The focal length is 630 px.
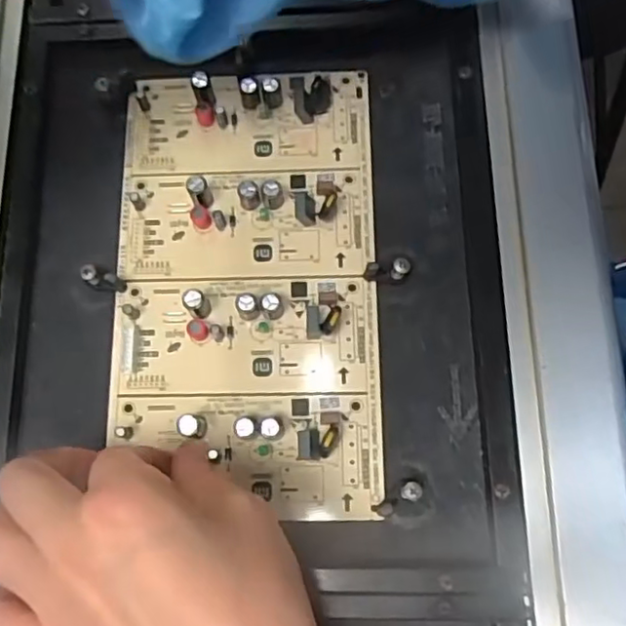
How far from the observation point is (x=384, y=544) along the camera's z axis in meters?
0.271

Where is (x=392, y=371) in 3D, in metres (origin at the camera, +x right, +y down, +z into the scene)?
(0.037, 0.028, 0.295)

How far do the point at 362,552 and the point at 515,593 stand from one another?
64 millimetres

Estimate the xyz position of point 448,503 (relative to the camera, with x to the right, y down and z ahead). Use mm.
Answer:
(59, 84, 277)

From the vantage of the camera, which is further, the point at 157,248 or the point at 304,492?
the point at 157,248

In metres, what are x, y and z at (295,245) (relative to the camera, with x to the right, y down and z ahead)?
(-0.009, -0.033, 0.311)

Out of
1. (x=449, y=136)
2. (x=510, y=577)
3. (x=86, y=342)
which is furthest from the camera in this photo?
(x=449, y=136)

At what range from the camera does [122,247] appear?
312mm

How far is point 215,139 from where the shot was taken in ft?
1.075

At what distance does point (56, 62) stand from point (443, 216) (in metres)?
0.222

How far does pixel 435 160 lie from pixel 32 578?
0.258 metres

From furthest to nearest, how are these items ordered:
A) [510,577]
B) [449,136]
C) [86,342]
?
[449,136] > [86,342] > [510,577]

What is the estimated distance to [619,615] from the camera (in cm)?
25.4

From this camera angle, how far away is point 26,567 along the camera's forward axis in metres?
0.204

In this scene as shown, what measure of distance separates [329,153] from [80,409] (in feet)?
0.576

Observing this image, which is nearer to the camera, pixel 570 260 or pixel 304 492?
pixel 304 492

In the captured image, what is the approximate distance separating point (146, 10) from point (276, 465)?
0.637ft

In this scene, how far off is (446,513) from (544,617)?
0.056m

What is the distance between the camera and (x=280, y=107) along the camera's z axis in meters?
0.330

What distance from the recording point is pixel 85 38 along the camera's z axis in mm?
335

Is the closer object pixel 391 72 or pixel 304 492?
pixel 304 492

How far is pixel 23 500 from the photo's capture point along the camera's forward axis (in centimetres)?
21.0

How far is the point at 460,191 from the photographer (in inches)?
12.58
